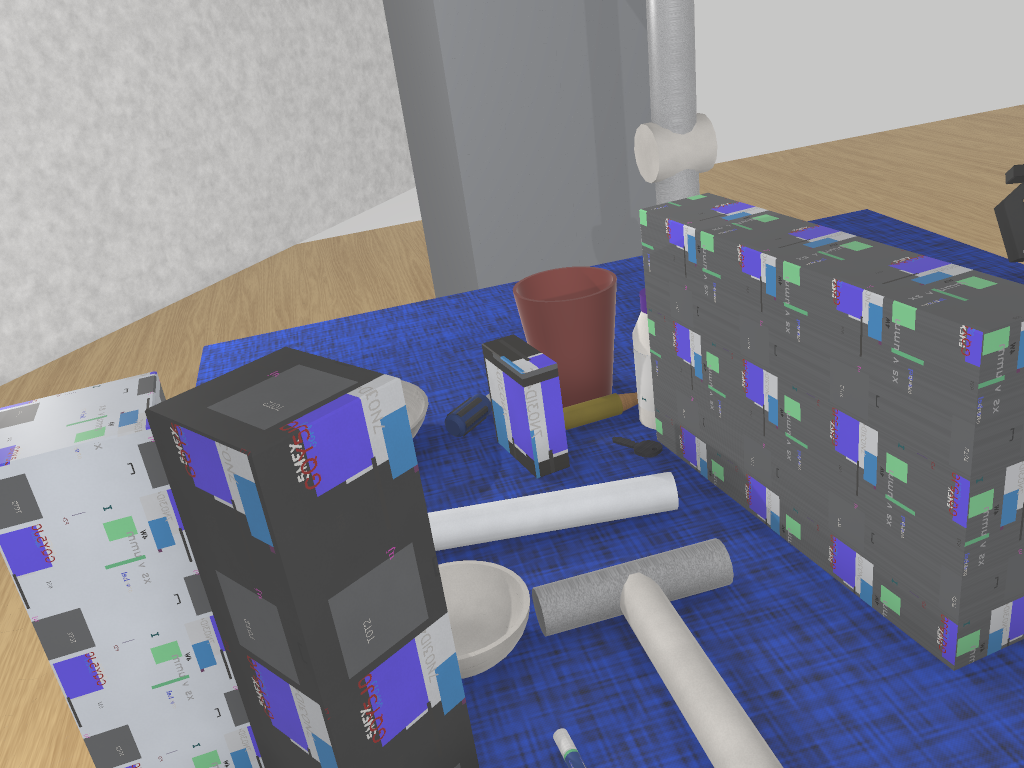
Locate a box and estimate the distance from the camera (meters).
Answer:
(850, 408), 0.462 meters

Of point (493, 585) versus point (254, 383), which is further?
point (493, 585)

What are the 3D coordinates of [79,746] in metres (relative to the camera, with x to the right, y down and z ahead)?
(-0.808, 0.677, 1.712)

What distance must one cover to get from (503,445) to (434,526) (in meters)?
0.14

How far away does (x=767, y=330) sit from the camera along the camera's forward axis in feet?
1.68

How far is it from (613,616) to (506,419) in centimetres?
21.3

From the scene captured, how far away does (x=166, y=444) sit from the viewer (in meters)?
0.35

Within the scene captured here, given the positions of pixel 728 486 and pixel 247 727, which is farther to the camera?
pixel 728 486

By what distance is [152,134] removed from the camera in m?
4.06

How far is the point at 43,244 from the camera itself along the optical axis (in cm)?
365.3

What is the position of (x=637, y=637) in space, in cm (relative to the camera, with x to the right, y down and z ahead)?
(6.6, 13.3, 48.2)

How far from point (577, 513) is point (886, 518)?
193 millimetres

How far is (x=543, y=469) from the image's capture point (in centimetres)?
66.0

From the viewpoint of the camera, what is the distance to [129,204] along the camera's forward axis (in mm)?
3990

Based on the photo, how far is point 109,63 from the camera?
3844 millimetres

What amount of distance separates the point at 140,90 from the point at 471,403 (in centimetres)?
383.9

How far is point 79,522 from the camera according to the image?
0.36 m

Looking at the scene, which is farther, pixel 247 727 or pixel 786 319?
pixel 786 319
